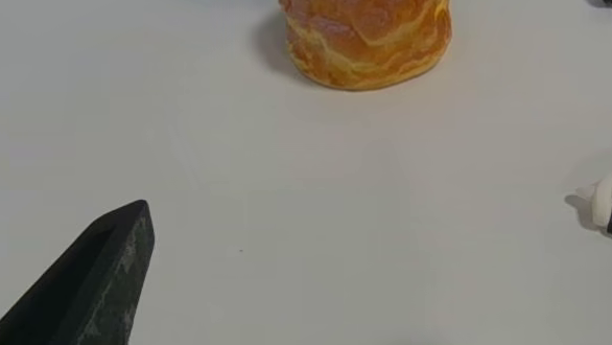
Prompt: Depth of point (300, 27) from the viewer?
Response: I'd say 28.3 cm.

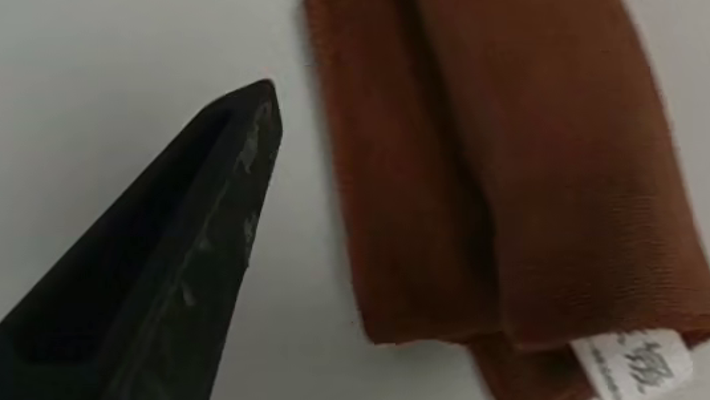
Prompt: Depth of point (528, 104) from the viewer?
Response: I'd say 22.2 cm.

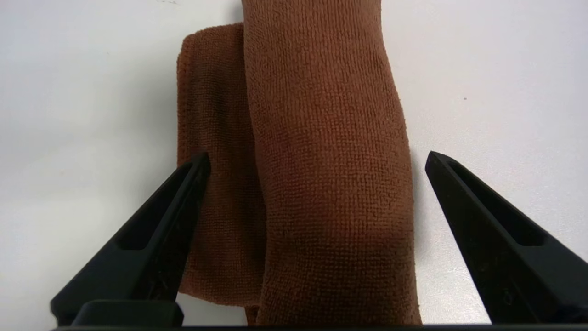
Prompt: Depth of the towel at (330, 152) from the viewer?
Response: I'd say 9.7 cm.

